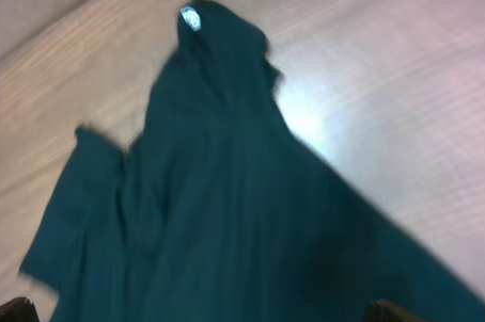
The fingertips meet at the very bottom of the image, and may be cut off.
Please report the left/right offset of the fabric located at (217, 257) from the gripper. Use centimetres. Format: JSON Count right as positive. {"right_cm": 1.9}
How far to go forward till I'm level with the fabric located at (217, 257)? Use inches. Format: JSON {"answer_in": 9.8}
